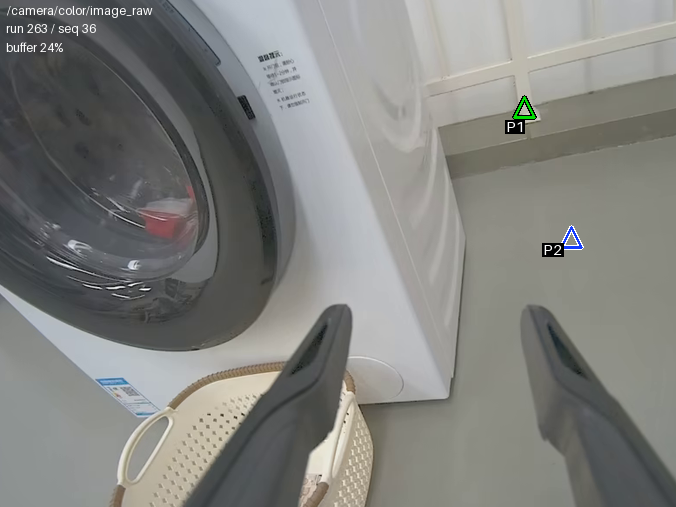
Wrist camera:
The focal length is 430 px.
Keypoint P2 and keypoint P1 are 485 millimetres apart.
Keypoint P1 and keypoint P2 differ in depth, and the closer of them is keypoint P2.
